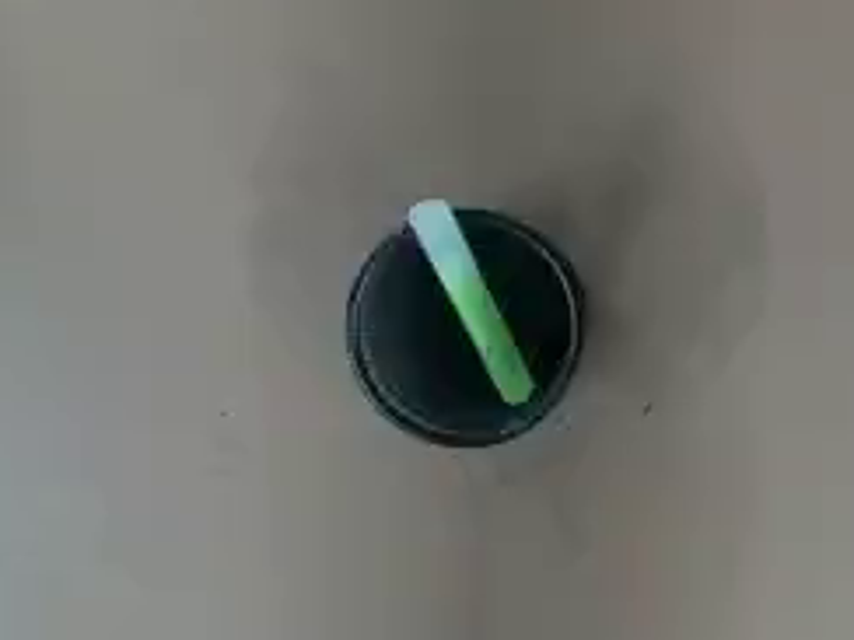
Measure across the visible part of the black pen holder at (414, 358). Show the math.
True size ~ 9.6 cm
Opposite edges: (348, 328), (582, 328)
Apparent size = 582 - 348 = 234 px
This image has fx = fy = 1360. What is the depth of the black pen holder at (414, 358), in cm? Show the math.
Depth = focal length * true size / apparent size = 1360 * 9.6 / 234 = 55.8 cm
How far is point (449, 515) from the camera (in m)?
0.604
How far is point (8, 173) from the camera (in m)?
0.616
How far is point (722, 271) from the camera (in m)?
0.596
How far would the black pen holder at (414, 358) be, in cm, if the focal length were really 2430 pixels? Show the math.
Depth = focal length * true size / apparent size = 2430 * 9.6 / 234 = 99.7 cm
